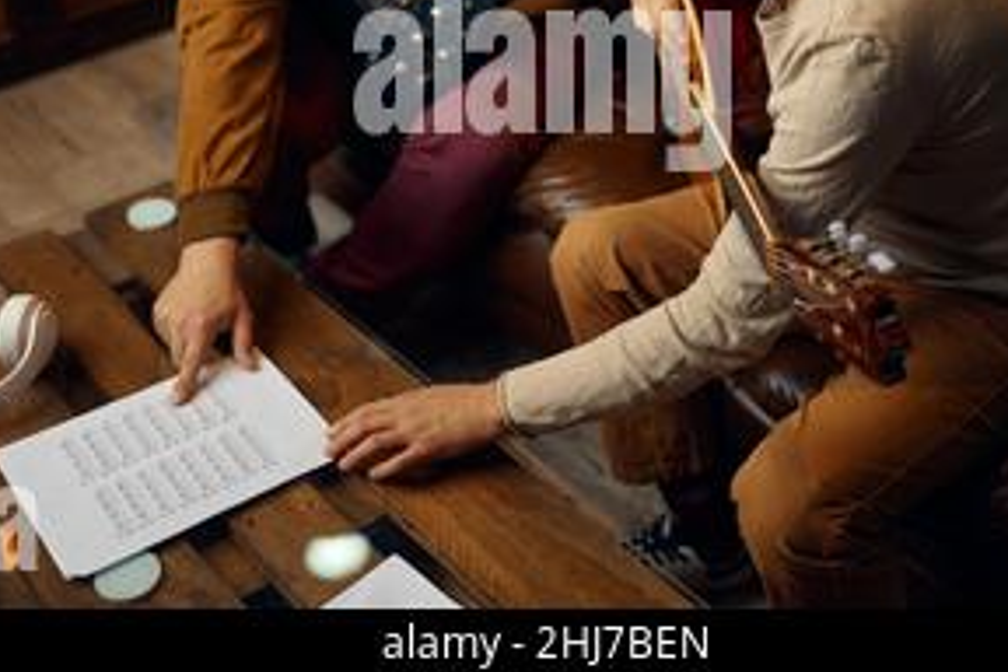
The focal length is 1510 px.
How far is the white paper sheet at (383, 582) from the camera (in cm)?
132.0
